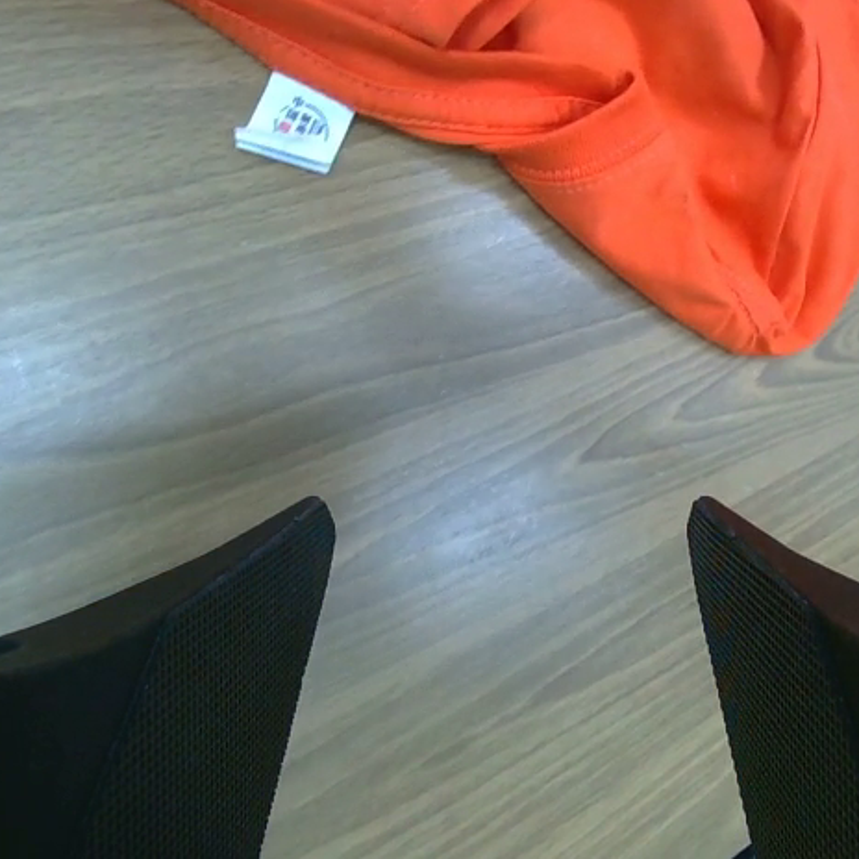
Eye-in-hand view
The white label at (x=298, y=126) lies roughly 0.139 m from the fingertips.
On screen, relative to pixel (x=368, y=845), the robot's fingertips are higher.
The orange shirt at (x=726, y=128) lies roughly 0.190 m from the fingertips.
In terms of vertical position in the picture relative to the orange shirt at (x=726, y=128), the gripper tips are further down.
